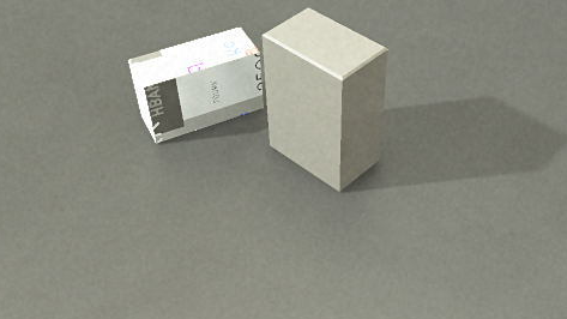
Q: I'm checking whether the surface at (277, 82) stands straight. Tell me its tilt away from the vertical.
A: Approx. 0°.
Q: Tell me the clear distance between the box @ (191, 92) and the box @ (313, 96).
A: Approx. 2 centimeters.
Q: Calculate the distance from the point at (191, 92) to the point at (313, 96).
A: Approx. 6 centimeters.
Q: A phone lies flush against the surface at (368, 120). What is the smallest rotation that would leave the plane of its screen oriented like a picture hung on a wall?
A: Approx. 0°.
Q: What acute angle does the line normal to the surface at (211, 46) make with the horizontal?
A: Approx. 90°.
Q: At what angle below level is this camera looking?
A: Approx. 44°.
